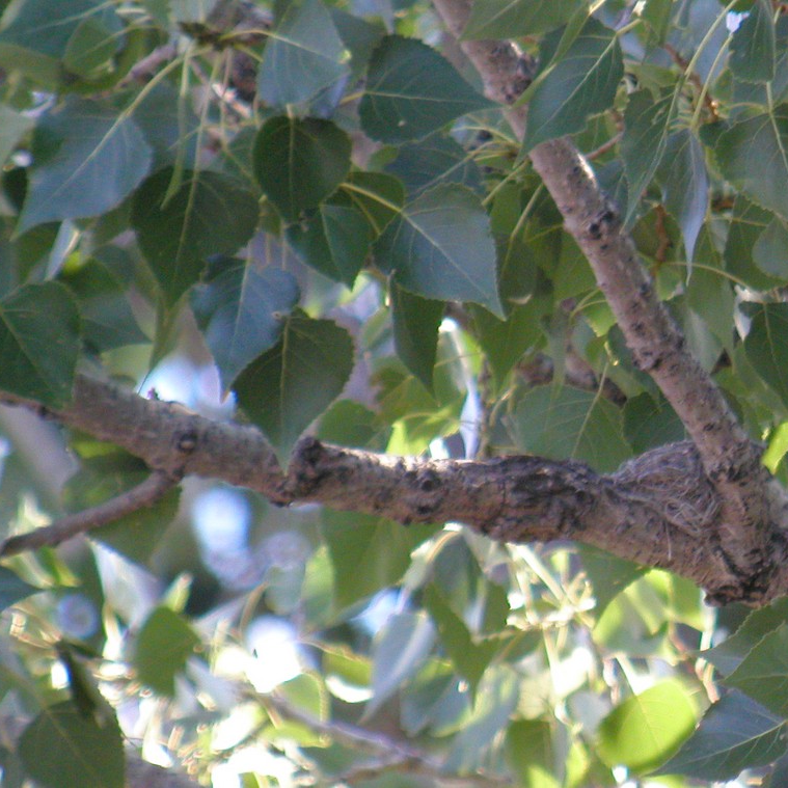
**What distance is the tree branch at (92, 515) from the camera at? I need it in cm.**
90.4 centimetres.

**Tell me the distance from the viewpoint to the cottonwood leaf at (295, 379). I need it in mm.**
819 millimetres.

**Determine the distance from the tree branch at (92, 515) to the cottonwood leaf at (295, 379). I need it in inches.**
6.2 inches.

